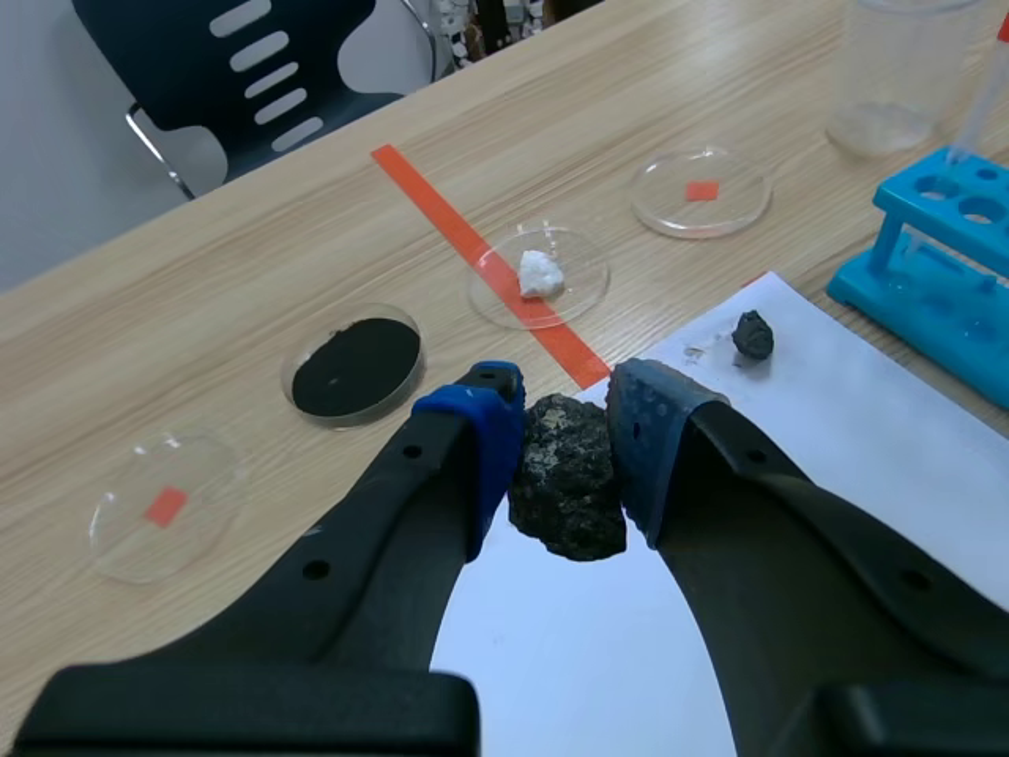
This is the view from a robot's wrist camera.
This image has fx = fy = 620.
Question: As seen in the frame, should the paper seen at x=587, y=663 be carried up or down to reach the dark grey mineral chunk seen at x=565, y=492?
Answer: up

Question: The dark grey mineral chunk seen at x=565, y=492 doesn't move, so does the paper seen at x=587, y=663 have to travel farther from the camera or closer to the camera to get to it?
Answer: closer

